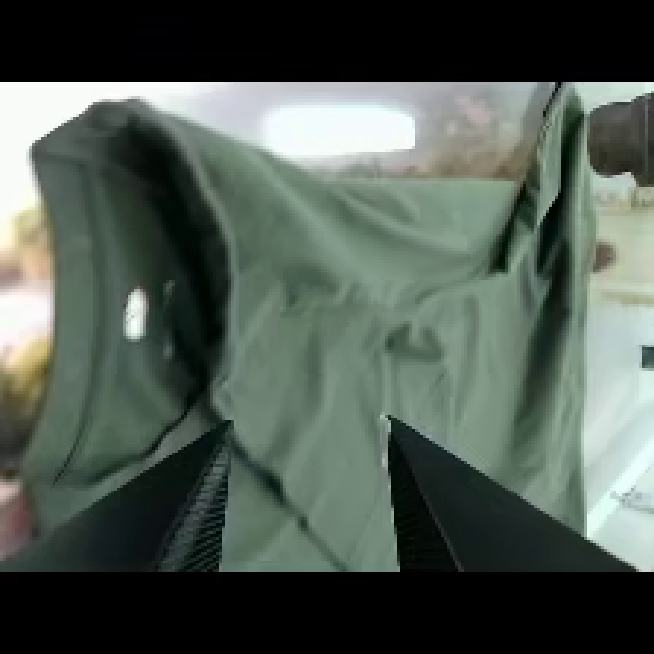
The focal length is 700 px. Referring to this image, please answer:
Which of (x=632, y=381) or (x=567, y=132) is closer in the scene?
(x=567, y=132)

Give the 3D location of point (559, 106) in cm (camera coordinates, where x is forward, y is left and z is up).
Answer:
(64.4, -23.4, 21.3)

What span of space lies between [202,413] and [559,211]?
46.0 centimetres

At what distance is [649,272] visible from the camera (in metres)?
0.94

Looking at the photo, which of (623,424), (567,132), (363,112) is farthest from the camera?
(623,424)

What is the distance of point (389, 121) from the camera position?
463 millimetres

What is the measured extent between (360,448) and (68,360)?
0.23m

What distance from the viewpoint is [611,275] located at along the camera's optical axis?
0.82 meters

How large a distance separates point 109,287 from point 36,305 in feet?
0.11

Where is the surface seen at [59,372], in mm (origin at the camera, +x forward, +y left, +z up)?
(293, 102, -14)

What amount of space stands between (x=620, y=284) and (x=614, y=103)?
21.3 cm

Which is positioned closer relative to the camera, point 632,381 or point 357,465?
point 357,465

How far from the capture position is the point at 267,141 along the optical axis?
380mm

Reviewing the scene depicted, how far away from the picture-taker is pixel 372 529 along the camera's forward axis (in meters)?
0.48

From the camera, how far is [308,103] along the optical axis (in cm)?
40.3

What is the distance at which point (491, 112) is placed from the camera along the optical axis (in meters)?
0.57

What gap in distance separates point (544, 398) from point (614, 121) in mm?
319

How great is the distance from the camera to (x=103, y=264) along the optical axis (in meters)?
0.30

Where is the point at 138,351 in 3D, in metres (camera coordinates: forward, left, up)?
(0.323, 0.076, -0.006)

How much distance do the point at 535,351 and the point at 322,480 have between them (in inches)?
12.67

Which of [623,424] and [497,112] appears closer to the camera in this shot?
[497,112]

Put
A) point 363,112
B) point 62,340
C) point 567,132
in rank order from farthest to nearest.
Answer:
point 567,132
point 363,112
point 62,340

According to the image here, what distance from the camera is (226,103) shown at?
355 millimetres
